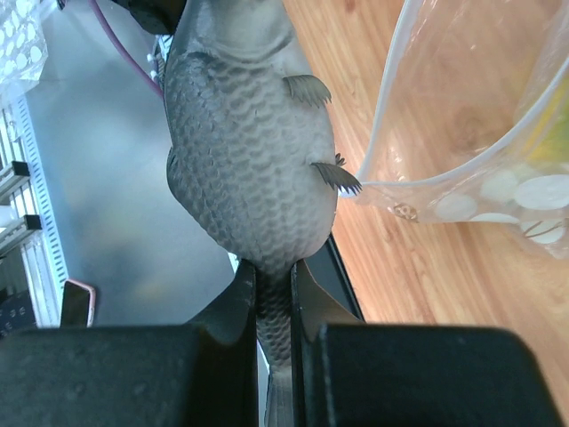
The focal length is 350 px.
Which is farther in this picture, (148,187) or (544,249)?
(148,187)

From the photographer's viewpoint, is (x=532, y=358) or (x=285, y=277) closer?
(x=532, y=358)

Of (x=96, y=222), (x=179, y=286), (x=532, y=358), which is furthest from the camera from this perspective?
(x=96, y=222)

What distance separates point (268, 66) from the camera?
11.0 centimetres

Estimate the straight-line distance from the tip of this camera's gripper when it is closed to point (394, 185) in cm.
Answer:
24.4

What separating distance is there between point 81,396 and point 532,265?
0.366m

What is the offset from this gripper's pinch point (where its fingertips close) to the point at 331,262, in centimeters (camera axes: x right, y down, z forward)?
(5.8, 3.7, 23.9)

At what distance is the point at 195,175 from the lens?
0.117 m

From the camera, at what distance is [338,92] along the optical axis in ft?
1.268

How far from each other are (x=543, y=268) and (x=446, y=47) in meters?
0.225

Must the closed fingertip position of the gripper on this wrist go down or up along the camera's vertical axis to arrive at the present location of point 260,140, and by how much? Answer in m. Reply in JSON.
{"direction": "up", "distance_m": 0.043}

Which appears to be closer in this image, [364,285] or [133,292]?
[364,285]

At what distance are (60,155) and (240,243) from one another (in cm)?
64.1

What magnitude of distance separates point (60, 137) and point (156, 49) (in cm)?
26.5

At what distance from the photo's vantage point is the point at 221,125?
0.108 m

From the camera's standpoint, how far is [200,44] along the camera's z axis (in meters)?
0.106

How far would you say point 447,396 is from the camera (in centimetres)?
3.0

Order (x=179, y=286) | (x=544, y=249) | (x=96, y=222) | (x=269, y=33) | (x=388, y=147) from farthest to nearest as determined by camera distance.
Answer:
(x=96, y=222) > (x=179, y=286) > (x=388, y=147) > (x=544, y=249) > (x=269, y=33)

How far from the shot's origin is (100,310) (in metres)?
0.568

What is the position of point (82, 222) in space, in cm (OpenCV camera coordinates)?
(-34.3, 1.9, 59.0)

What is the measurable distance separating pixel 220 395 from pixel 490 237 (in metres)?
0.342

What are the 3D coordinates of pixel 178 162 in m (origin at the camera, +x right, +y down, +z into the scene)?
(-0.036, -0.017, 0.120)

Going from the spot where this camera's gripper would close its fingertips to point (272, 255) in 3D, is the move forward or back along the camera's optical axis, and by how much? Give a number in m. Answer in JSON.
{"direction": "back", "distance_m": 0.028}

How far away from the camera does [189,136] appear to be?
0.369 ft

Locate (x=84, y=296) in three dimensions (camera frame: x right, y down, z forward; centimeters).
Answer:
(-33.2, 14.3, 57.7)

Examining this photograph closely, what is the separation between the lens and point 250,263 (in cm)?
12.1

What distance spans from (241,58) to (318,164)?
0.138ft
